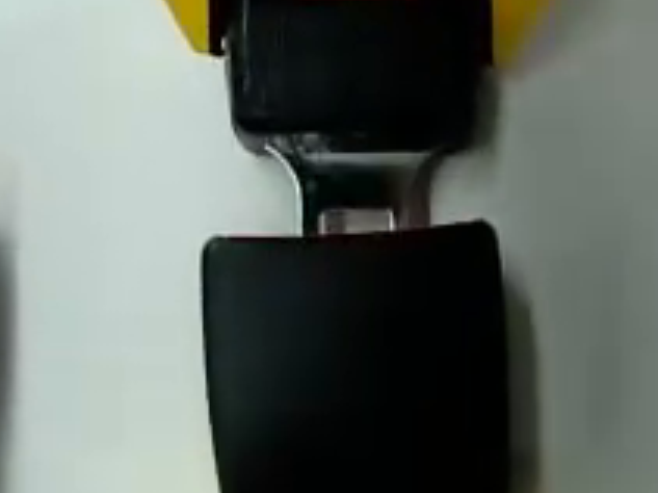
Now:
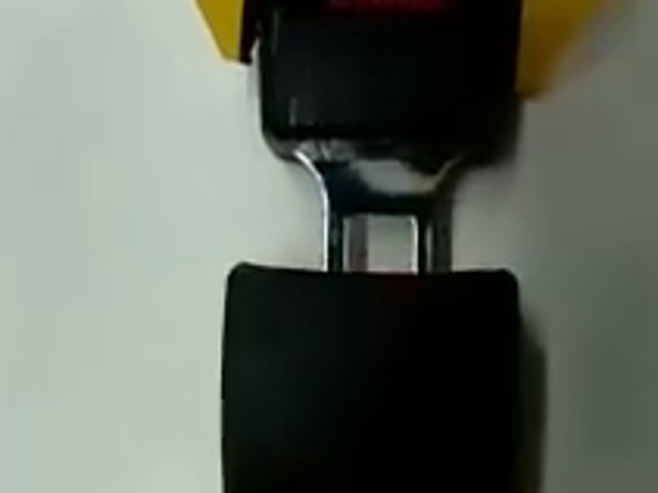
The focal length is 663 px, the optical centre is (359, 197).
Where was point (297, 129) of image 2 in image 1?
moved
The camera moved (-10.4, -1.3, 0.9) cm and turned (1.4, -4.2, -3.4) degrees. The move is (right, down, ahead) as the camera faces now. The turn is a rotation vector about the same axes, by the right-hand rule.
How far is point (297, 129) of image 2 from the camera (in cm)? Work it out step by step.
In image 1: it moved, so can't triangulate
Estimated depth ~ 12.8 cm
